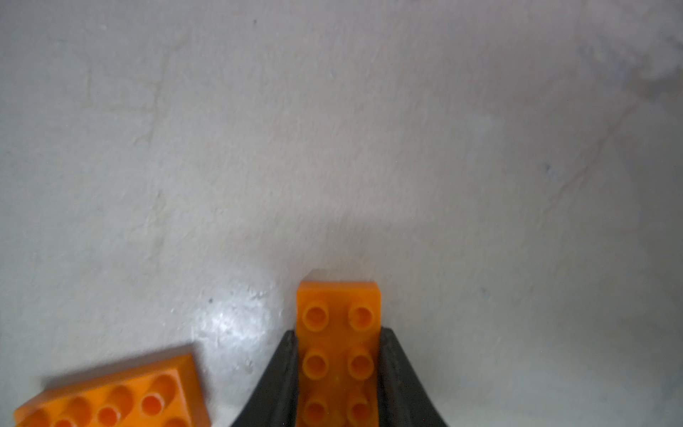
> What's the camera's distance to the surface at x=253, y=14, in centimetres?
Its depth is about 9.3cm.
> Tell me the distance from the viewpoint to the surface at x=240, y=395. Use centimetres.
It's roughly 9.9cm from the lens.
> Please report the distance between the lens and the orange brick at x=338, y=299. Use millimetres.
The orange brick at x=338, y=299 sits about 89mm away.
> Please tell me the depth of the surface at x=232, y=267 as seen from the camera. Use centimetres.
Looks like 9.6cm.
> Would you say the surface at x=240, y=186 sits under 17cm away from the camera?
Yes.
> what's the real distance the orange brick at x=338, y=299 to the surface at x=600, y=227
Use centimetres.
Straight line: 11.2cm.
